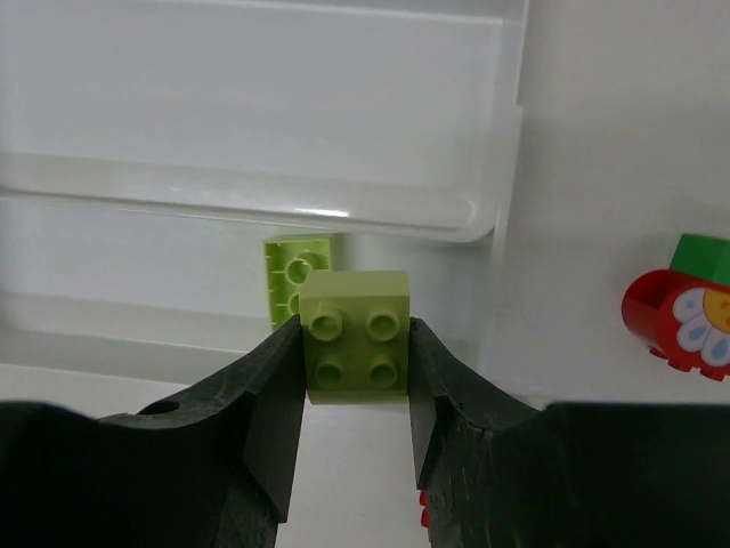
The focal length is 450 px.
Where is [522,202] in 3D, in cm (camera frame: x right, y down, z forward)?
(7.3, -3.4, 22.2)

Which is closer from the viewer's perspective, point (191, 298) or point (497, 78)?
point (497, 78)

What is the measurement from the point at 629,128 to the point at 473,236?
0.297 ft

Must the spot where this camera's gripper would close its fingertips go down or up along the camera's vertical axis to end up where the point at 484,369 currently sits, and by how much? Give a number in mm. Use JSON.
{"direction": "down", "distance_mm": 33}

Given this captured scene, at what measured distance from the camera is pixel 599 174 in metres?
0.218

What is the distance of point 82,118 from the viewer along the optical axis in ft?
0.723

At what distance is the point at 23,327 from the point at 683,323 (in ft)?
1.096

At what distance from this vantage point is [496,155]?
21.5 centimetres

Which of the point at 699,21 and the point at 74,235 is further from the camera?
the point at 74,235

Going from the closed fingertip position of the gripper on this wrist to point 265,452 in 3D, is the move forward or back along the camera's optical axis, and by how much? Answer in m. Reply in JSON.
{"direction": "back", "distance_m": 0.060}

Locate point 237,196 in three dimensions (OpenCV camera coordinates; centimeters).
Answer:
(-6.9, -3.7, 22.3)

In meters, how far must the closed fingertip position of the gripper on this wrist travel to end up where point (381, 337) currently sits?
0.021

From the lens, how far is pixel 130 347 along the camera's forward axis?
24.2 cm

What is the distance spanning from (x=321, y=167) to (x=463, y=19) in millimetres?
95

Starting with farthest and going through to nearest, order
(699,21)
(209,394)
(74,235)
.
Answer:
(74,235) → (699,21) → (209,394)

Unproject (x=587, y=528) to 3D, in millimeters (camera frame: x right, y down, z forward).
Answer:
(15, 18, 30)

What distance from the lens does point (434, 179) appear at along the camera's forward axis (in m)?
0.218

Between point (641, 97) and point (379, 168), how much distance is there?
12.9 cm

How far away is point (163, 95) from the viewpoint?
217 millimetres

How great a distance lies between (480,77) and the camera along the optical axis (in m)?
0.209

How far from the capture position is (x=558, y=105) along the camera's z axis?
0.699 ft

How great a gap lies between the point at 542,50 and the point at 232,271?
0.611ft

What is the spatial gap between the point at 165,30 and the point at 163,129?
0.046 metres

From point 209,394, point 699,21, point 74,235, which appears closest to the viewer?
point 209,394

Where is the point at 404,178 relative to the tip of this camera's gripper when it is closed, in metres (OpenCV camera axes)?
(0.020, -0.064, 0.069)

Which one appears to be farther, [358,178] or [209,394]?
[358,178]

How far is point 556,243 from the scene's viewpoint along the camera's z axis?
0.225m
